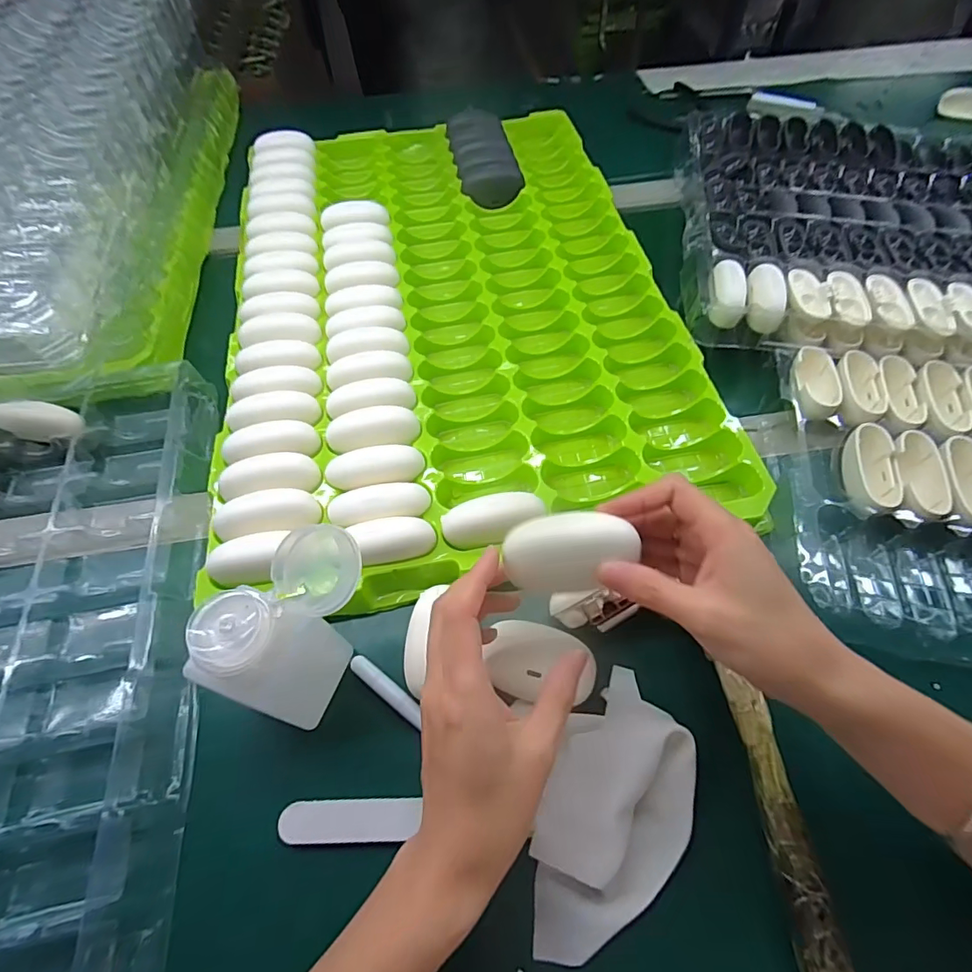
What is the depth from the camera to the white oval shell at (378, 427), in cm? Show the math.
Edge pixels: (325, 434), (419, 422)
Physical size across the line of sight: about 6.9 cm
Size in the image = sqrt((419 - 325)^2 + (434 - 422)^2) = 95 px
Focal length: about 490 px
Distance from the camera = focal length * physical size / size in the image = 490 * 6.9 / 95 = 35.6 cm
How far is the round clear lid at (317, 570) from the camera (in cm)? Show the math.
Edge pixels: (316, 524), (316, 617)
Physical size across the line of sight: about 4.5 cm
Size in the image = 617 - 524 = 93 px
Distance from the camera = focal length * physical size / size in the image = 490 * 4.5 / 93 = 23.7 cm
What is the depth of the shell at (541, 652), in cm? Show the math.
Edge pixels: (485, 662), (595, 662)
Physical size across the line of sight: about 6.5 cm
Size in the image = 595 - 485 = 110 px
Distance from the camera = focal length * physical size / size in the image = 490 * 6.5 / 110 = 29.0 cm
